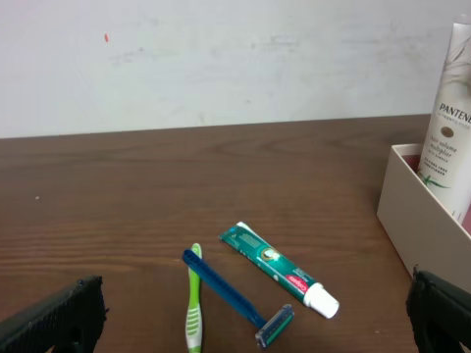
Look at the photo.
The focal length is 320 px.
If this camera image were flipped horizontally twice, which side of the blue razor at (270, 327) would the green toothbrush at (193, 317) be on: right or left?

left

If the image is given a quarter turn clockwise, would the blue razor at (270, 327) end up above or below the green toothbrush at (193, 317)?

below

